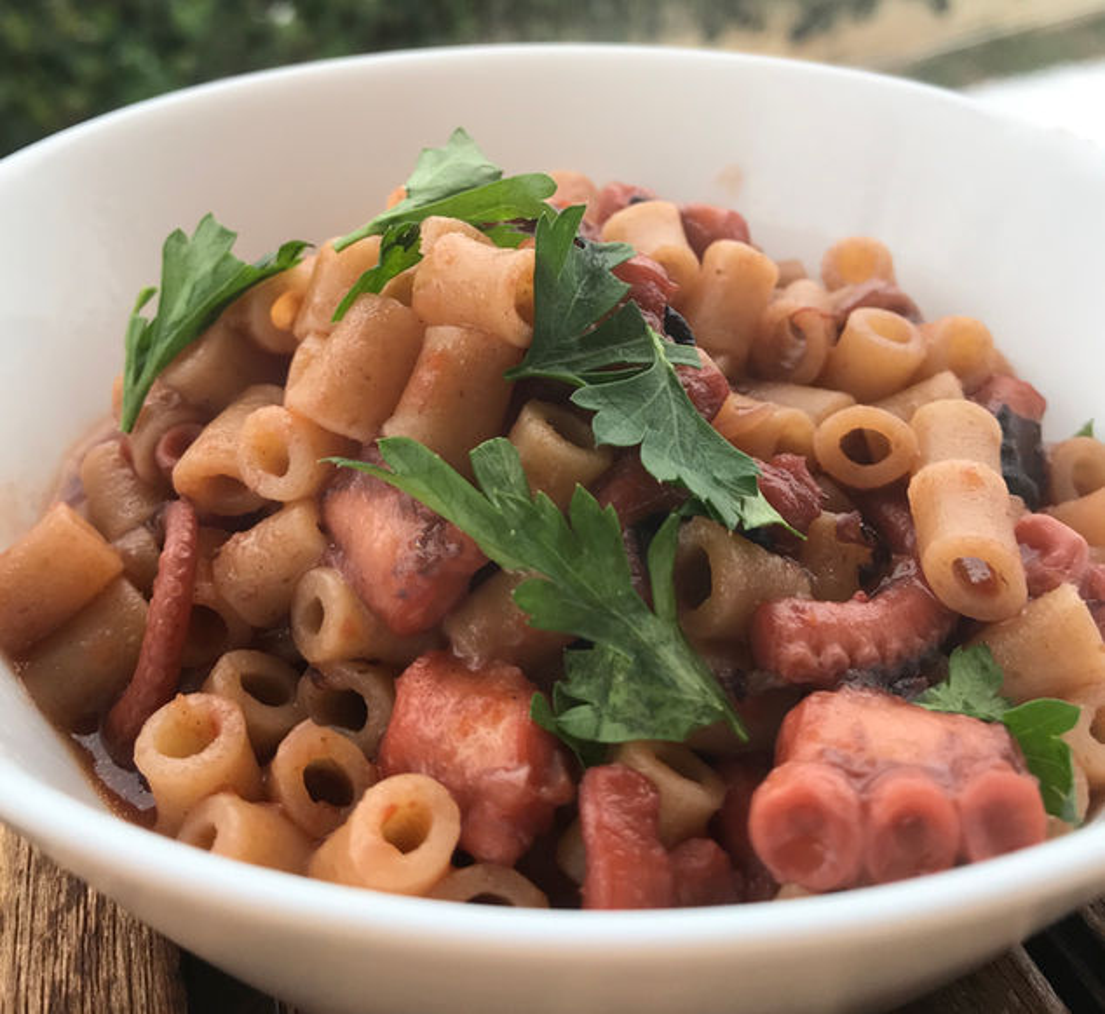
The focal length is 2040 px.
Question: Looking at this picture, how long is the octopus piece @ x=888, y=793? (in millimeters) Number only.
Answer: 23

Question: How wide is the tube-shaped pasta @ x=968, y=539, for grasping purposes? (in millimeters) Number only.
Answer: 9

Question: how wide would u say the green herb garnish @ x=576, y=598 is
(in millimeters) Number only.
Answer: 21

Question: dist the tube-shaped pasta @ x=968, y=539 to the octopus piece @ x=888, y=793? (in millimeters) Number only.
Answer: 36

